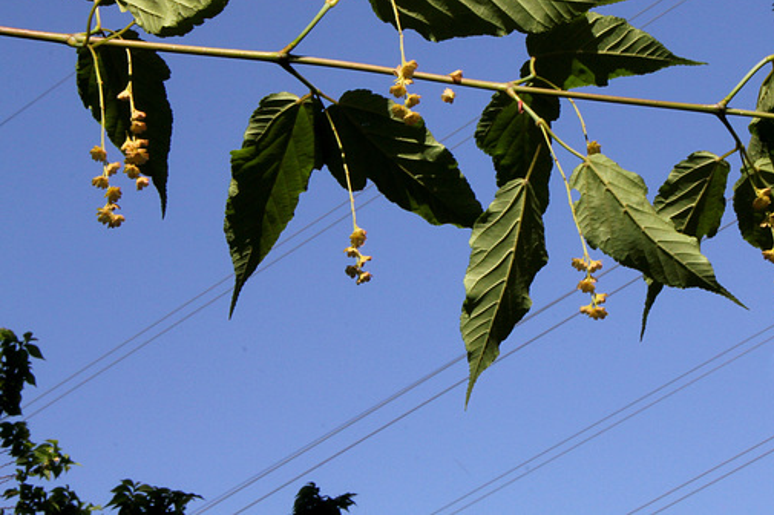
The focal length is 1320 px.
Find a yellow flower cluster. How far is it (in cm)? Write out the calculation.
Location: (127, 166)
Edges: (106, 226), (129, 88)
Size in pixels = √((129 - 106)² + (226 - 88)²) = 140 px
Real size ≈ 4.9 cm
Distance = focal length · real size / size in pixels = 1320 · 4.9 / 140 = 46.2 cm
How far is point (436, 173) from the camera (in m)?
0.505
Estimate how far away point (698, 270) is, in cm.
46.3
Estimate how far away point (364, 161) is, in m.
0.514
